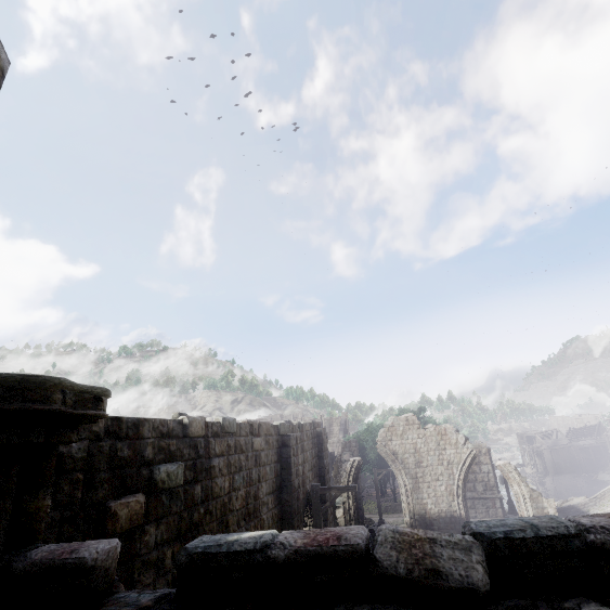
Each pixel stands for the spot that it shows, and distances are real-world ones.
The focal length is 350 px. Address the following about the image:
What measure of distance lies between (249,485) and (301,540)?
8195mm

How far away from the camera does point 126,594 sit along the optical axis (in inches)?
86.9

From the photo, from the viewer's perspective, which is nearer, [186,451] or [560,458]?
[186,451]

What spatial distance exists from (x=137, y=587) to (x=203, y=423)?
2.73 metres

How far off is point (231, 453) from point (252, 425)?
4.94 feet

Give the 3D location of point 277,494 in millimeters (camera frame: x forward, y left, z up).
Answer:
(11245, 847, -6076)

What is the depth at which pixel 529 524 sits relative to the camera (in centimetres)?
184

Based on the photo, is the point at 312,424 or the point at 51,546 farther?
the point at 312,424

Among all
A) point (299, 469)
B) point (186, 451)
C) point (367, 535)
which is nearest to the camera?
point (367, 535)

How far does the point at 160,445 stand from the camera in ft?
20.4

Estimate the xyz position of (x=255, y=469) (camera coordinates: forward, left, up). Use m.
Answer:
(9.73, 1.36, -4.55)

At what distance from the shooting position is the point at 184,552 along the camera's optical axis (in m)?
2.08

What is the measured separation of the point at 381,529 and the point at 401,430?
2010 cm

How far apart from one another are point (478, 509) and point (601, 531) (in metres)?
31.4

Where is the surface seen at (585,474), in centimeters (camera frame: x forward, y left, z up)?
(6794, -5679, -3407)

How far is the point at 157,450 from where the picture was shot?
20.1ft

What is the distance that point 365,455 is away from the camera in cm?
4949

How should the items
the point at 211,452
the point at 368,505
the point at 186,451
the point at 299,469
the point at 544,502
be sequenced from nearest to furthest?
the point at 186,451, the point at 211,452, the point at 299,469, the point at 544,502, the point at 368,505

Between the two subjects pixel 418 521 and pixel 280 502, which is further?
pixel 418 521

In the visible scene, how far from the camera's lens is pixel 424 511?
18.8 metres

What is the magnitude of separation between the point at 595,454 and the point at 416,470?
82697 millimetres

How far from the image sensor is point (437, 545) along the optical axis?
5.95 ft

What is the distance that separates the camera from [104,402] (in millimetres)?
3117
